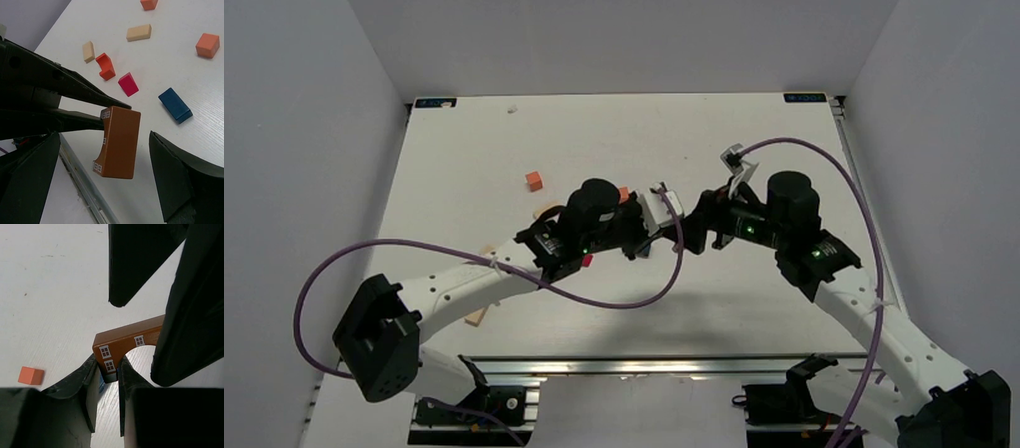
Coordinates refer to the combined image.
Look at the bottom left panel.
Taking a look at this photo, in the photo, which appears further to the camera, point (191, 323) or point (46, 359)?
point (46, 359)

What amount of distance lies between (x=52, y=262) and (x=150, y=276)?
14.79 inches

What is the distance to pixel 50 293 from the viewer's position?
41.7 cm

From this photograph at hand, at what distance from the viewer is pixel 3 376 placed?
38.5cm

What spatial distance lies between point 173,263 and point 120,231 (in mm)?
293

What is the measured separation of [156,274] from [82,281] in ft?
0.524

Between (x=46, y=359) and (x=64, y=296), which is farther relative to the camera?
(x=64, y=296)

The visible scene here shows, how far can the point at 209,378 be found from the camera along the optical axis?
29.5cm

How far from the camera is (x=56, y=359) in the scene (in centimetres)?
36.8

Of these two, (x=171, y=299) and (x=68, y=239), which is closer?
(x=171, y=299)

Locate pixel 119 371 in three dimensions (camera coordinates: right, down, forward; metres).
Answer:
(0.004, 0.020, 0.102)

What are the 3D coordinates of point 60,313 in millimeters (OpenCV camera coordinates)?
(-112, -48, 396)

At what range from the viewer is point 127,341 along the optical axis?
0.118 m

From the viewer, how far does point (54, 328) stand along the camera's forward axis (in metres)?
0.390

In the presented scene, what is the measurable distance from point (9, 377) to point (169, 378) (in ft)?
1.286

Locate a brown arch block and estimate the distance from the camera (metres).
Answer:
(126, 341), 0.118 metres

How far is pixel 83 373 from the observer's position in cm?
10.0

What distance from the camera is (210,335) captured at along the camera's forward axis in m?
0.065
